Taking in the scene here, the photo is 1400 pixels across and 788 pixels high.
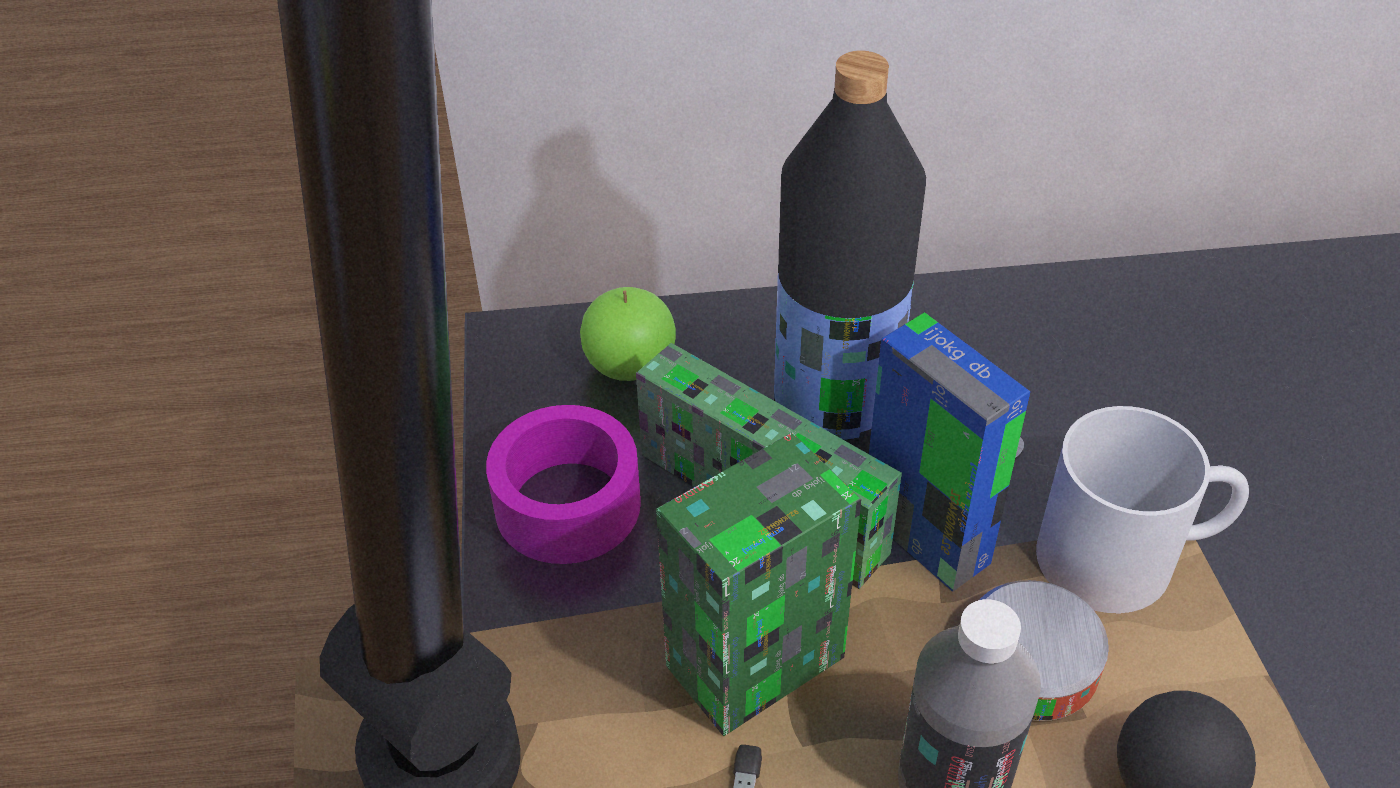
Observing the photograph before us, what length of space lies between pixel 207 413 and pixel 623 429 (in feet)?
3.692

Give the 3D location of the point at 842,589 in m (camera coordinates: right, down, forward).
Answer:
(0.084, 0.115, 0.815)

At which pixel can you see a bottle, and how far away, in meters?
(845, 251), 0.828 meters

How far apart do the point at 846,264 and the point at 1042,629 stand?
0.254 metres

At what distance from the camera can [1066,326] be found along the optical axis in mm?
1081

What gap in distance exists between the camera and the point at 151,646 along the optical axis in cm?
163.3

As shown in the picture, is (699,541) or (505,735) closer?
(699,541)

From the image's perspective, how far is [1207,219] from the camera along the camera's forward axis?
4.559 feet

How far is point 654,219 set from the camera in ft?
4.309

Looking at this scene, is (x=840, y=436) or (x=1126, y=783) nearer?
(x=1126, y=783)

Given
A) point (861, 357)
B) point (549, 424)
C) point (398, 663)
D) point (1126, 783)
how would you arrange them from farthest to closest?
point (549, 424) > point (861, 357) > point (1126, 783) > point (398, 663)

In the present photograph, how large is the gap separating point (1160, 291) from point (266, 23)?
1.967m

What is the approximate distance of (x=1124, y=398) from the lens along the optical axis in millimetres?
1027

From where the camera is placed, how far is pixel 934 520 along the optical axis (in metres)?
0.885

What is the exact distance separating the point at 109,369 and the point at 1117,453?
1.521 m

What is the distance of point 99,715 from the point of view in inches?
61.82

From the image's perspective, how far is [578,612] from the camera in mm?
905

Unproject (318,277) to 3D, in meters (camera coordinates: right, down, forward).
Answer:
(-0.156, -0.048, 0.564)
